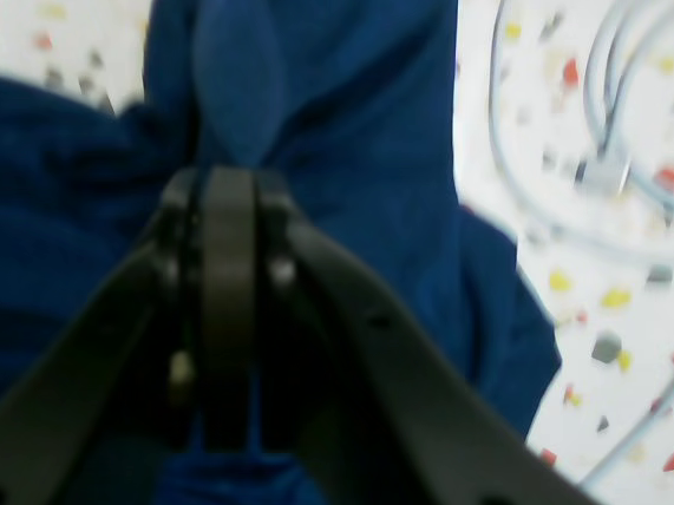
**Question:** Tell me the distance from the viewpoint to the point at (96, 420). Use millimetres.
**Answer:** 64

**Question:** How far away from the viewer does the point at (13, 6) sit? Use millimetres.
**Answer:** 269

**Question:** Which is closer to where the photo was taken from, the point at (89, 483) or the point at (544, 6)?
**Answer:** point at (89, 483)

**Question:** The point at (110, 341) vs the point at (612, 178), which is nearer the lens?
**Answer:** point at (110, 341)

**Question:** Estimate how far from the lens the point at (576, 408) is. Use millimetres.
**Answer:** 301

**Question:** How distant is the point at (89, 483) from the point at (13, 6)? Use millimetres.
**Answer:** 272

